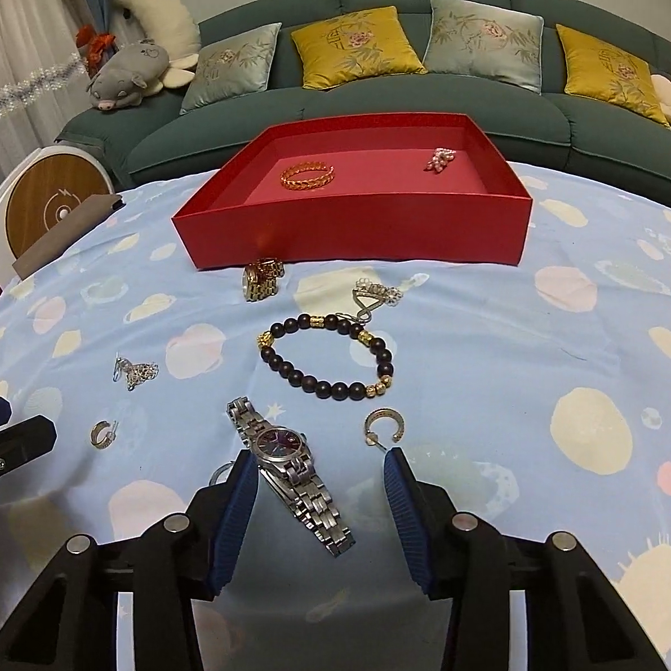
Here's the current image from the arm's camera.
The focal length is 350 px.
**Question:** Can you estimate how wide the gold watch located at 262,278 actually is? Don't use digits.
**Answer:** Twenty-four millimetres.

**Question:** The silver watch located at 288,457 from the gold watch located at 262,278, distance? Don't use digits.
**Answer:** One hundred twenty-four millimetres.

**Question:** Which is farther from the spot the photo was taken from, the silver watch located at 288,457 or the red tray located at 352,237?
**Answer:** The red tray.

